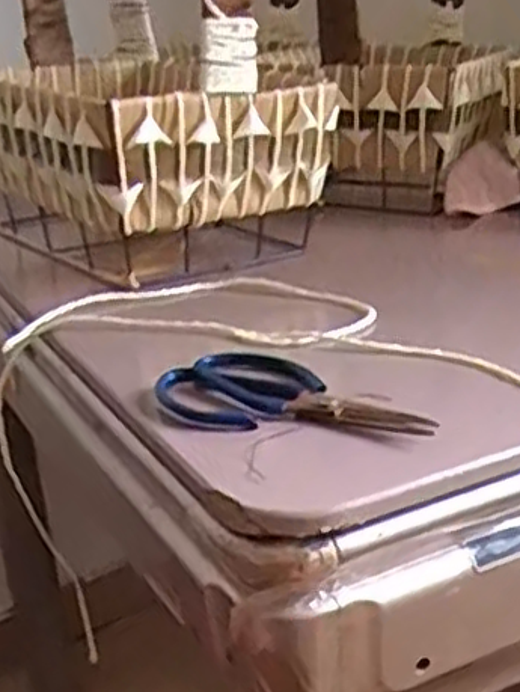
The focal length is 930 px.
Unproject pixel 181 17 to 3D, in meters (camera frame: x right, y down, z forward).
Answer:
(-0.088, -0.383, 1.151)

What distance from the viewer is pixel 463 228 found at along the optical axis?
101.0 cm

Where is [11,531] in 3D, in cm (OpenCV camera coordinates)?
(-39.2, 29.7, 151.2)

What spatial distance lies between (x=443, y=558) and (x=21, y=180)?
58.6 cm

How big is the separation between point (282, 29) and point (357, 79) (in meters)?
0.453

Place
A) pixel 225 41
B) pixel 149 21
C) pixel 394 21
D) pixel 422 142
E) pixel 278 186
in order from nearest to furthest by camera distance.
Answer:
pixel 225 41
pixel 278 186
pixel 422 142
pixel 149 21
pixel 394 21

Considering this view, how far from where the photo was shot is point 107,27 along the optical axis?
108.0 cm

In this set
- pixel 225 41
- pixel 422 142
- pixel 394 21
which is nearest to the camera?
pixel 225 41

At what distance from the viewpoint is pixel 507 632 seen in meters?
0.512

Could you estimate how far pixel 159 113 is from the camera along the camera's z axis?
2.394ft

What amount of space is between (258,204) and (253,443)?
1.187ft

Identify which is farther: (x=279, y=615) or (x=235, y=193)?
(x=235, y=193)

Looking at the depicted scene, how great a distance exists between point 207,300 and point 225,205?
3.23 inches

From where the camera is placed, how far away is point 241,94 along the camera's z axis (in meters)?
0.762

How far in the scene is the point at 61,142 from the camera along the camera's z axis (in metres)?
0.771

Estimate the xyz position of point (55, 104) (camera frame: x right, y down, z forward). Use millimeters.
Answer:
(-154, -182, 753)

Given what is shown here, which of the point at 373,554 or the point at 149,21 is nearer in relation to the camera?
the point at 373,554

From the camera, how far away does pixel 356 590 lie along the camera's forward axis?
460 millimetres

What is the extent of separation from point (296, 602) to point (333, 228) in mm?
653

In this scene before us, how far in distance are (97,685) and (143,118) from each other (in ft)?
3.445

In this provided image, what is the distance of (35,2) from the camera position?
1.020 meters

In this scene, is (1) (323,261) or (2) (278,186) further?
(1) (323,261)

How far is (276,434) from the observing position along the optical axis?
0.510 m
